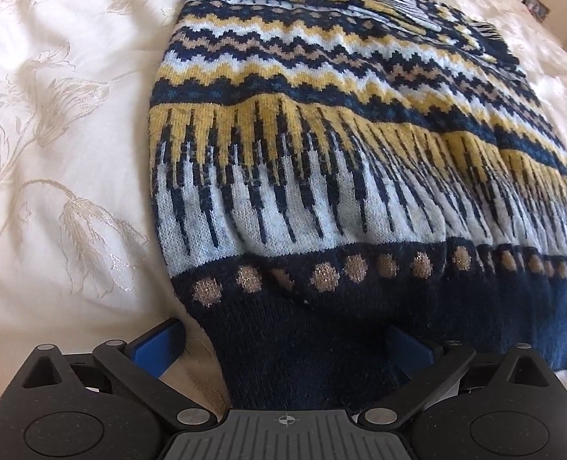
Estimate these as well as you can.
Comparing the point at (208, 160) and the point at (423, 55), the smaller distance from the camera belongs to the point at (208, 160).
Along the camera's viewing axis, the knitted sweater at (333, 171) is 136 millimetres out.
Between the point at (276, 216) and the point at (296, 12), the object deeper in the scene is the point at (296, 12).
